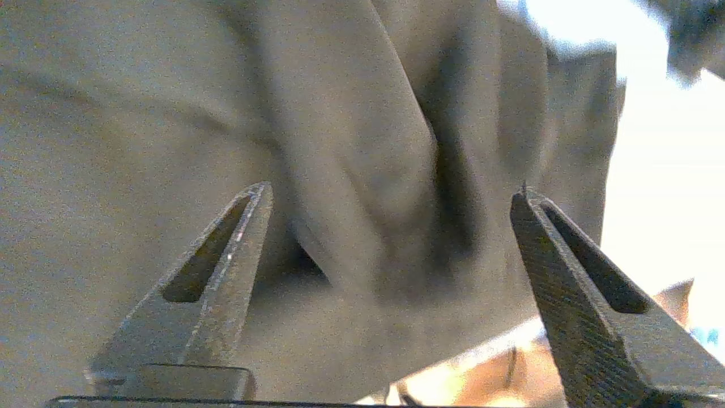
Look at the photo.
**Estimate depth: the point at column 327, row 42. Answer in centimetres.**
It's about 19.5 cm away.

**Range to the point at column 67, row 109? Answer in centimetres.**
About 15.3 cm from the camera.

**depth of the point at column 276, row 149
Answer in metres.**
0.205 m from the camera.

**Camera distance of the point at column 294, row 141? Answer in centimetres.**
Its depth is about 20.3 cm.

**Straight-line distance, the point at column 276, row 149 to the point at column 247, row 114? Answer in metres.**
I get 0.024 m.

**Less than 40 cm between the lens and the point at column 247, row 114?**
Yes.

